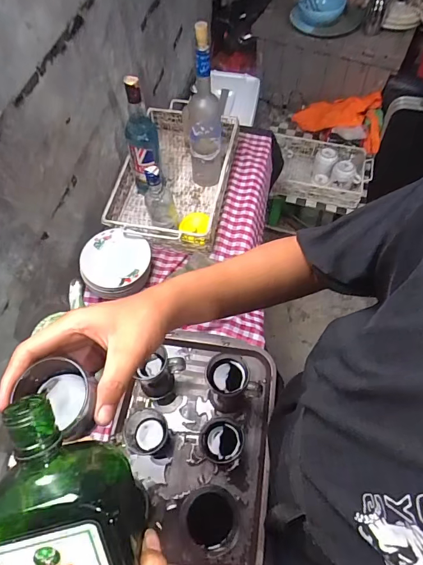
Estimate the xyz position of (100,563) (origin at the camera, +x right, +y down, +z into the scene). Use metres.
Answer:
(-0.066, 0.167, 0.223)

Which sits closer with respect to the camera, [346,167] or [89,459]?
[89,459]

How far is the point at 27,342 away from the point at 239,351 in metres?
0.564

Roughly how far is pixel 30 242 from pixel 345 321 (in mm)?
539

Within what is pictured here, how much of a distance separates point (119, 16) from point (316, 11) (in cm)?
103.9

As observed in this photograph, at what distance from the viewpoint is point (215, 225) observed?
3.062ft

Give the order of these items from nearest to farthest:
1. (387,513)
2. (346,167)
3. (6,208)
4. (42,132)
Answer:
(387,513)
(6,208)
(42,132)
(346,167)

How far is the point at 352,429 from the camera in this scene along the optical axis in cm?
30.8

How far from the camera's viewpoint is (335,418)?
34.3cm

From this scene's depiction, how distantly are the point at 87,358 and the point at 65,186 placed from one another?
0.528m

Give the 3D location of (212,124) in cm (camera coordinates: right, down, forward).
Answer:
(0.3, -35.2, 83.7)

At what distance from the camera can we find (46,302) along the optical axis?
75.5cm

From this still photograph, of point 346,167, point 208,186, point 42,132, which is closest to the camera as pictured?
point 42,132

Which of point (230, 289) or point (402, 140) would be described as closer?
point (230, 289)

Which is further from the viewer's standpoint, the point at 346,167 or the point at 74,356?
the point at 346,167

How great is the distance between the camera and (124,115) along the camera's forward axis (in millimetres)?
939

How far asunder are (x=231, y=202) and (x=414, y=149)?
988 mm

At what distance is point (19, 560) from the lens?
21.9 centimetres

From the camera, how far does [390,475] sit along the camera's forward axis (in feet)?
0.832

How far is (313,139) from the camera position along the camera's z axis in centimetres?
155.9

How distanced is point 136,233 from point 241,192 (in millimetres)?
316

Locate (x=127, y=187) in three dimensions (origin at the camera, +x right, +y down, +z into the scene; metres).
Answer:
(-0.225, -0.253, 1.006)

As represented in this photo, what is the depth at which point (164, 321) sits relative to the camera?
32.1cm
